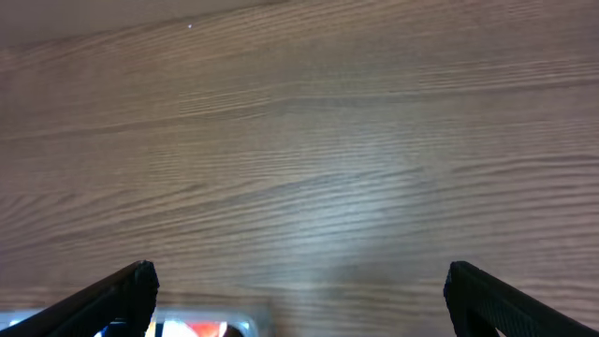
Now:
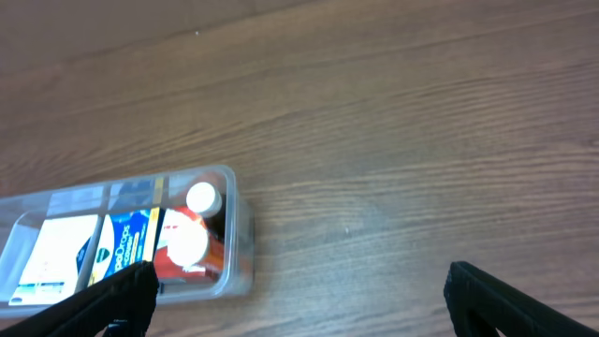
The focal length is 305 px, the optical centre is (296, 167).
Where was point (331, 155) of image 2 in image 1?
[372, 249]
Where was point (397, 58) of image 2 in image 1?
[467, 106]
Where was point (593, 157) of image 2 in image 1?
out of view
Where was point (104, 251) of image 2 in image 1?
out of view
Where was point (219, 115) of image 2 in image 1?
[225, 166]
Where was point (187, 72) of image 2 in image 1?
[180, 90]
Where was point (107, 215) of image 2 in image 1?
hidden
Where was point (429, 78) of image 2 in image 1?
[508, 145]
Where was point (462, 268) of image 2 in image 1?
on the gripper
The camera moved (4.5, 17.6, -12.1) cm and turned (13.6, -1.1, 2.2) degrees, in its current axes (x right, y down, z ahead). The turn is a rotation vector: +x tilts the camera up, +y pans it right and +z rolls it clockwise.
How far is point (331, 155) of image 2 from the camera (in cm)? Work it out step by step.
Match in image 1: (372, 249)
Lens distortion: small
Corrected for the turn = (372, 249) rotated by (-13.6, 1.1, -2.2) degrees = (391, 331)
Shift in y = 331 − 155 = 176 px
Pixels from centre = 331 − 167 = 164 px
Depth = (focal length × move down − pixels from centre × move ahead) ÷ shift = (305 × 17.6 − 164 × (-12.1)) ÷ 176 = (5368 − (-1984.4)) ÷ 176 = 7352.4 ÷ 176 = 41.8 cm
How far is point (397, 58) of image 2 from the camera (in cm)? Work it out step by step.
Match in image 1: (467, 106)
Lens distortion: small
Corrected for the turn = (467, 106) rotated by (-13.6, 1.1, -2.2) degrees = (470, 172)
Shift in y = 172 − 58 = 114 px
Pixels from centre = 172 − 167 = 5 px
Depth = (focal length × move down − pixels from centre × move ahead) ÷ shift = (305 × 17.6 − 5 × (-12.1)) ÷ 114 = (5368 − (-60.5)) ÷ 114 = 5428.5 ÷ 114 = 47.6 cm
